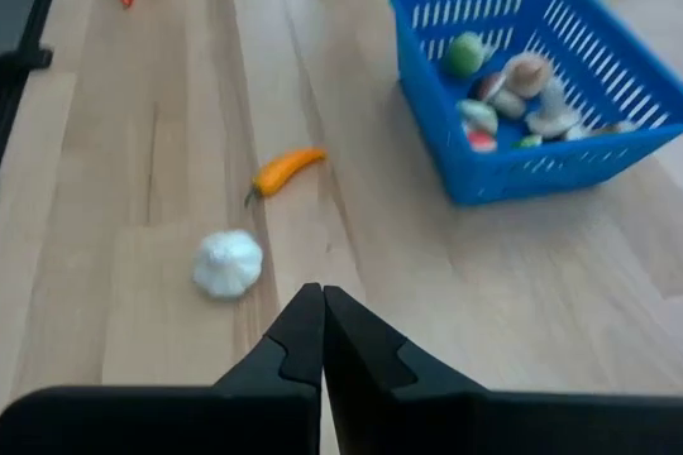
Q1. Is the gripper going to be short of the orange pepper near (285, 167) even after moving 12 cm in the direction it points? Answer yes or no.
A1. yes

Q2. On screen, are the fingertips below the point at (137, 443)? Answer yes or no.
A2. No.

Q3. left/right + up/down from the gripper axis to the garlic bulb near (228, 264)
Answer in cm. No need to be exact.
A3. It's 4 cm to the left and 3 cm down in the gripper's frame.

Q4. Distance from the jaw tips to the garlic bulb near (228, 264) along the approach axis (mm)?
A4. I'd say 90 mm.

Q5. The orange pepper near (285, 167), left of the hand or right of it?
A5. My answer: left.

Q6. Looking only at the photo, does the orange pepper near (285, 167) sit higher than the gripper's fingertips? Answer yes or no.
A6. Yes.

